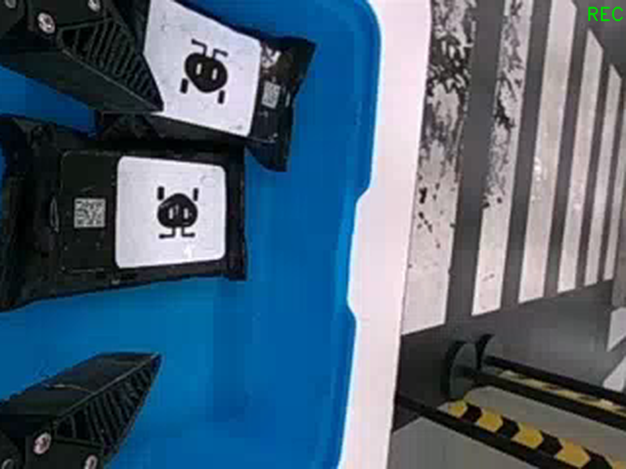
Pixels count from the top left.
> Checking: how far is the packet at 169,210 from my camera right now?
About 0.24 m.
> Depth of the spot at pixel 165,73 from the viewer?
0.21 m from the camera.
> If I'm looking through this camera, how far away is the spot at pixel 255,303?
Looks like 0.31 m.
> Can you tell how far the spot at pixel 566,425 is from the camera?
Roughly 2.12 m from the viewpoint.
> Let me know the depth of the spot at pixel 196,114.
0.23 m, roughly.
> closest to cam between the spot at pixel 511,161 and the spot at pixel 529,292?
It's the spot at pixel 511,161.
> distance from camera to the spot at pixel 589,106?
I'd say 3.71 m.
